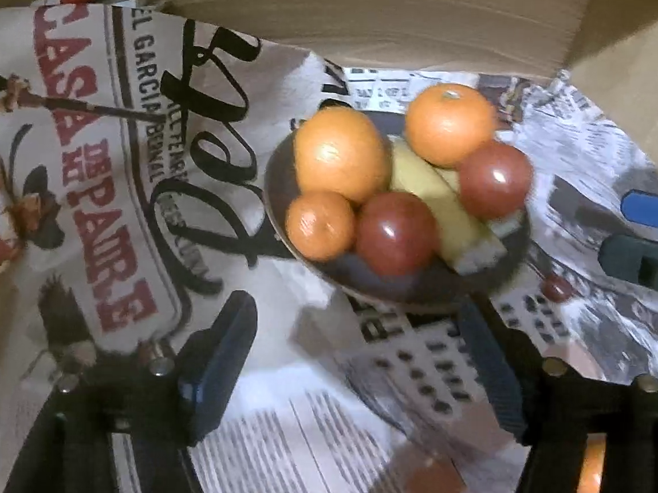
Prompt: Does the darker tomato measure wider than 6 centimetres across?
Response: no

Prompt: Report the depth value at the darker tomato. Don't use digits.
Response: eighteen centimetres

